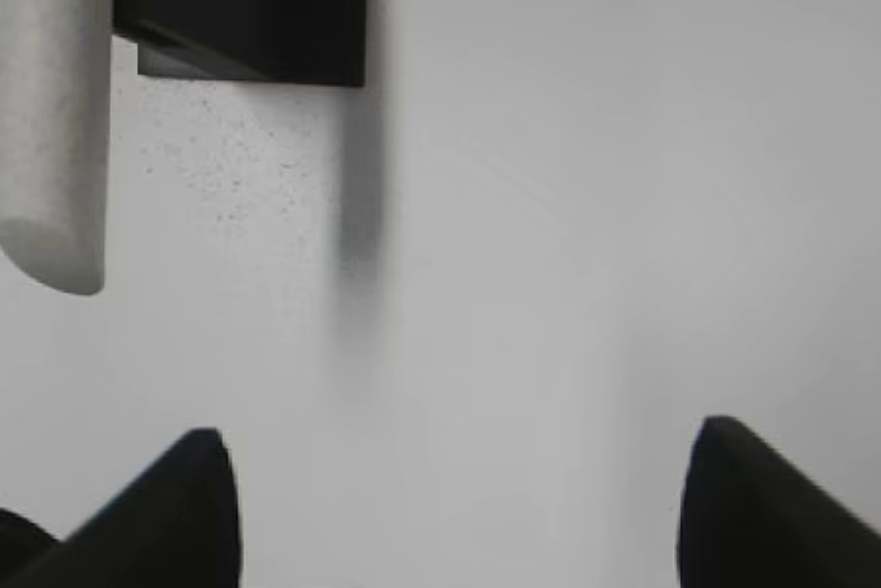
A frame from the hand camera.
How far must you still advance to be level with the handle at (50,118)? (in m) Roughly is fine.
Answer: The handle at (50,118) is 0.09 m ahead.
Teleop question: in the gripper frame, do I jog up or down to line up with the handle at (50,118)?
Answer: It's up.
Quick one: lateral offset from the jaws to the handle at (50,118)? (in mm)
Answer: 79 mm left, more or less.
